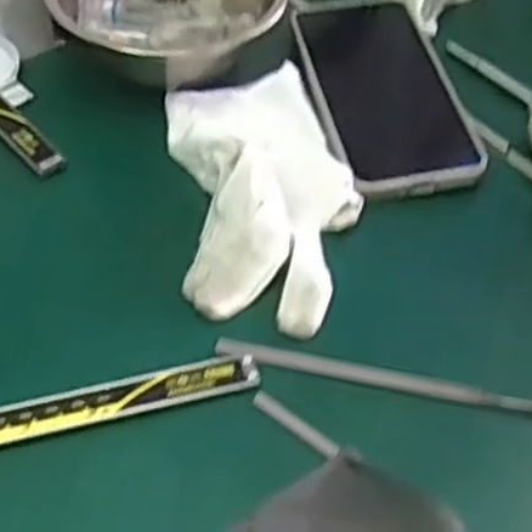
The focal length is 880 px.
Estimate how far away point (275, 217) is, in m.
0.411
